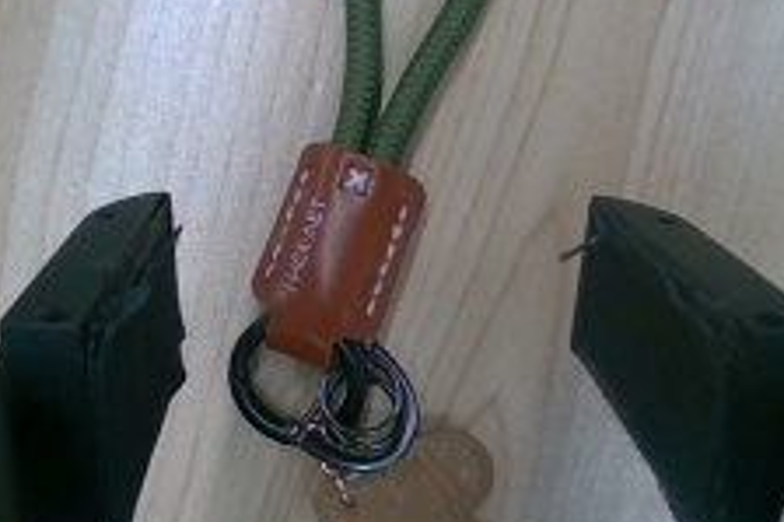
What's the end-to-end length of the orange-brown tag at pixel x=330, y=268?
0.039 metres

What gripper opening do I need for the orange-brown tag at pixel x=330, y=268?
0.025 metres

